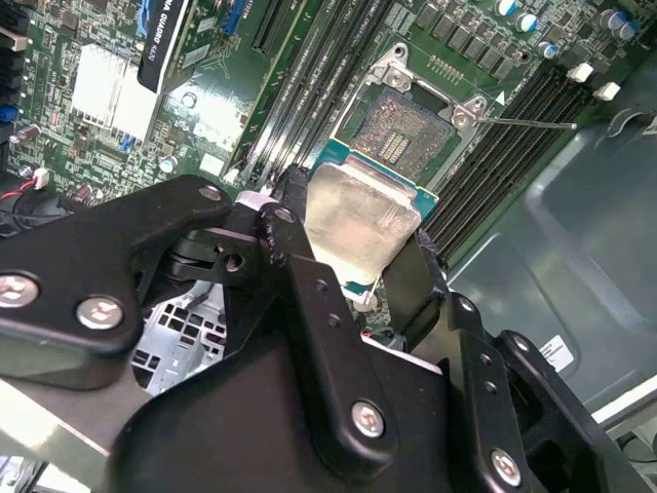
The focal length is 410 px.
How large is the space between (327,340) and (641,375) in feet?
0.47

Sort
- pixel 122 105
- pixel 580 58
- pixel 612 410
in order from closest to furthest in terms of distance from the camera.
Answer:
pixel 612 410
pixel 580 58
pixel 122 105

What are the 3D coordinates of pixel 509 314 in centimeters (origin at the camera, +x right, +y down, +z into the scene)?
(10.5, 4.0, 23.3)

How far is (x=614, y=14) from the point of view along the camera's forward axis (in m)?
0.20

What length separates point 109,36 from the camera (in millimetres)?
223

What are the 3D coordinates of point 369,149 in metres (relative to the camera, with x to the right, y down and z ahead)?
(0.026, -0.059, 0.251)

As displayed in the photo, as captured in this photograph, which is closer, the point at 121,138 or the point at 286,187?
the point at 286,187

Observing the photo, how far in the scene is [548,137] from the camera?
9.57 inches

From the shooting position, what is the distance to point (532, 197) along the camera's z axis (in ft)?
0.85

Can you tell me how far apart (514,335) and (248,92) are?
0.20 metres

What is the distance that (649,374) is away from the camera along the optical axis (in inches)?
5.74

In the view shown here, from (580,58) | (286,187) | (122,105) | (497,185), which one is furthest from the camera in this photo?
(497,185)

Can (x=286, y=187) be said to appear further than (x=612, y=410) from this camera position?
No

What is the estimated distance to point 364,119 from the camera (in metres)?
0.24

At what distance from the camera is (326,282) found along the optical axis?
8.8 cm

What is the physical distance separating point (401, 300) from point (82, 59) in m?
0.22

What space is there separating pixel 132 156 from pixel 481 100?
0.716 ft

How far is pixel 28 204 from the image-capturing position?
10.87 inches

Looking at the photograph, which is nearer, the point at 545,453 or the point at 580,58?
the point at 545,453

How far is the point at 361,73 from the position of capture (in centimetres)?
22.9

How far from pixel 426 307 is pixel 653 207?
137mm

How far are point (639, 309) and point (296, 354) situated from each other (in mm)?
166

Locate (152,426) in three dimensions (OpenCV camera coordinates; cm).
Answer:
(-2.3, 2.4, 5.3)
